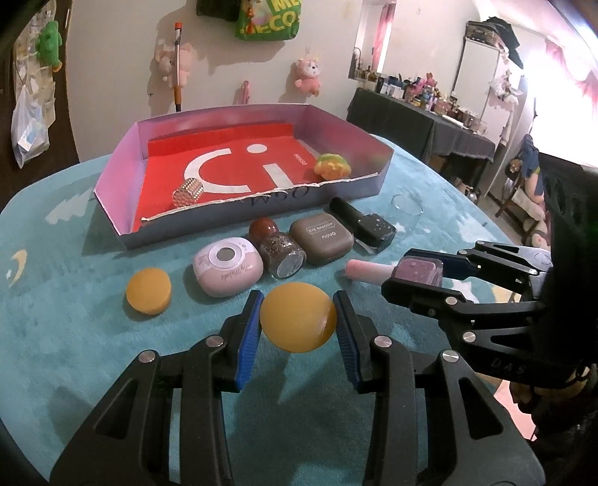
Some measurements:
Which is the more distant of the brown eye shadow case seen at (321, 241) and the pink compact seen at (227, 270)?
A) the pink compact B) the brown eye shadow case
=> B
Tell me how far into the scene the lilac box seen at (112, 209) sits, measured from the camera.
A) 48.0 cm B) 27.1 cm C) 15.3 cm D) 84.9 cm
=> C
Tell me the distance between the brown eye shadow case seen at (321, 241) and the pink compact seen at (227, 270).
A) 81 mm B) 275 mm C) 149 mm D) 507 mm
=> A
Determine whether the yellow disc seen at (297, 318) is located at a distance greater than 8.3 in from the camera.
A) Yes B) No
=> B
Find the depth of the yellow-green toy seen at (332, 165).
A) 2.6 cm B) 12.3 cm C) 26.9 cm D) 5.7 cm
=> C
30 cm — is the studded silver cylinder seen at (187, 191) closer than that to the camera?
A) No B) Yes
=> B
